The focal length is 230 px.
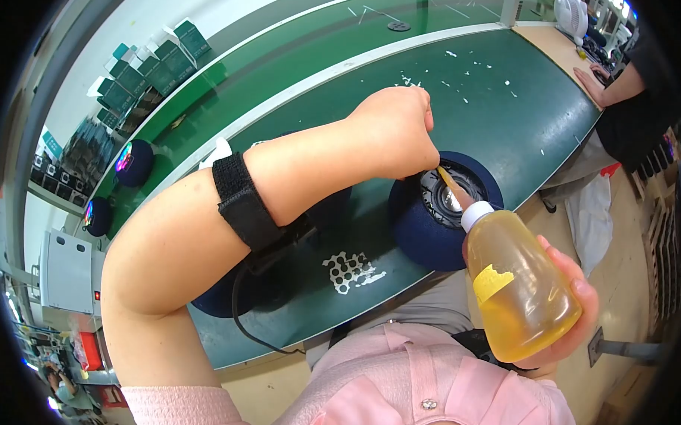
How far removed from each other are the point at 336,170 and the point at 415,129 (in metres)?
0.064

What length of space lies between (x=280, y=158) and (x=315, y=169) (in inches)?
0.77

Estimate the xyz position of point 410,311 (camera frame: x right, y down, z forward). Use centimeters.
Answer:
(13.9, 19.7, 40.9)

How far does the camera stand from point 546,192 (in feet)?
2.666

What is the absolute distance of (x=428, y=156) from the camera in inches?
5.98

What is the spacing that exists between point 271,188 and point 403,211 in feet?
0.473

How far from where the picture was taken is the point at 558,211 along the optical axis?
815 millimetres

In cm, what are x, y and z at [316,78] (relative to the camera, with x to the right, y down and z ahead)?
(-5.1, -28.0, 41.8)

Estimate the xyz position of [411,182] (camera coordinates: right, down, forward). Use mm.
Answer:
(69, -29, 216)

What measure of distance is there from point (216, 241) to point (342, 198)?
0.228m

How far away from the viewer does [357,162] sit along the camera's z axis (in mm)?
127

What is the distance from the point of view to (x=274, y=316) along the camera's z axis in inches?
11.61

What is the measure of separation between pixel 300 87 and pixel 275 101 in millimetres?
60

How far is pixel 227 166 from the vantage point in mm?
114

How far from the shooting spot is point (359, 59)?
415 millimetres

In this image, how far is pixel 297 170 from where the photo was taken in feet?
0.389

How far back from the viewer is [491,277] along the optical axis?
0.360 ft
